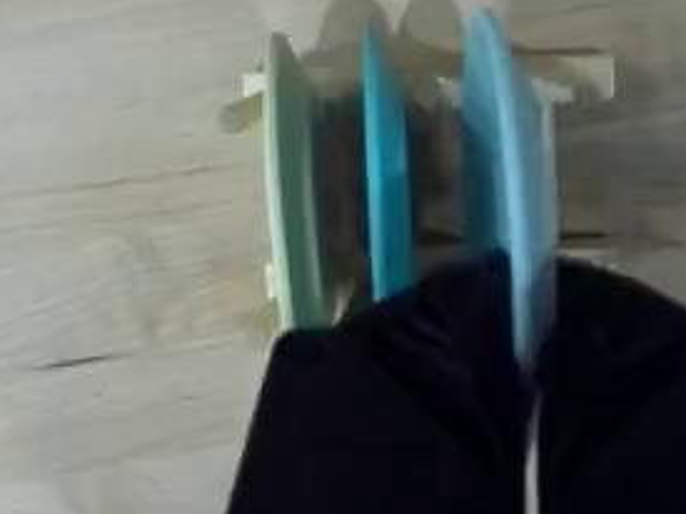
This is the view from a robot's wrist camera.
Which of the spot at (168, 258) and the dish rack at pixel (572, 83) is the camera farther from? the spot at (168, 258)
Which of the spot at (1, 193) and the spot at (582, 71) is the camera farther from? the spot at (1, 193)
Which of the spot at (175, 465) and the spot at (467, 3) is the camera farther from? the spot at (175, 465)
Find the real distance, not the image one, between the dish rack at pixel (572, 83) and the spot at (1, 193). 212 mm
How far is the spot at (93, 13) from me, looking through this camera? 337 mm
How far from the camera would you say the spot at (31, 188) is? 361 mm
Calculate the distance from the spot at (168, 258) to the spot at (175, 465). 86 mm
What's the length of the vector from the spot at (31, 188) to the spot at (93, 13)? 69 mm
